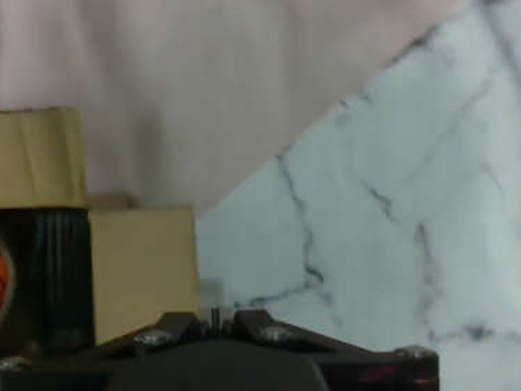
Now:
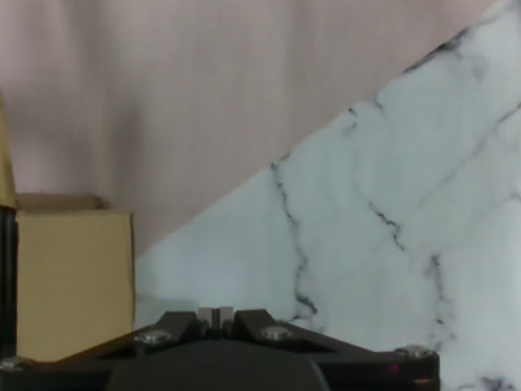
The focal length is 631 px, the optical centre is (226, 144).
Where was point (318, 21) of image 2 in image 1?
[309, 27]
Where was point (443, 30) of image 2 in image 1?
[415, 27]
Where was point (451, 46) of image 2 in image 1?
[423, 42]
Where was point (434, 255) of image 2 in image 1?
[421, 224]
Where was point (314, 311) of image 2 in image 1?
[321, 280]
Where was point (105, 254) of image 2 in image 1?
[170, 241]
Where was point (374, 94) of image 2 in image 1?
[361, 88]
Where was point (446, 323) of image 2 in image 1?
[433, 282]
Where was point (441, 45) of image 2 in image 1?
[415, 41]
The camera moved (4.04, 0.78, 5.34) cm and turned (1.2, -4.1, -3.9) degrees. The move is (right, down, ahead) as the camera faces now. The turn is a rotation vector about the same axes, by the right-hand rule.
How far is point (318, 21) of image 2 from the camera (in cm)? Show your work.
Same point in image 1: (309, 27)
Lens distortion: small
With the camera's turn undone = (309, 27) rotated by (-1.2, 4.1, 3.9) degrees = (362, 47)
Disparity in x = 362 - 318 = 44 px
Pixels from centre = 362 - 226 = 136 px
Depth = (focal length * move right - pixels from centre * move ahead) / disparity = (631 * 4.04 - 136 * 5.34) / 44 = (2549.24 - 726.24) / 44 = 1823 / 44 = 41.4 cm
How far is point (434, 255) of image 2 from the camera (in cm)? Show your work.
Same point in image 1: (421, 224)
Lens distortion: small
With the camera's turn undone = (421, 224) rotated by (-1.2, 4.1, 3.9) degrees = (466, 255)
Disparity in x = 466 - 434 = 32 px
Pixels from centre = 466 - 226 = 240 px
Depth = (focal length * move right - pixels from centre * move ahead) / disparity = (631 * 4.04 - 240 * 5.34) / 32 = (2549.24 - 1281.6) / 32 = 1267.64 / 32 = 39.6 cm
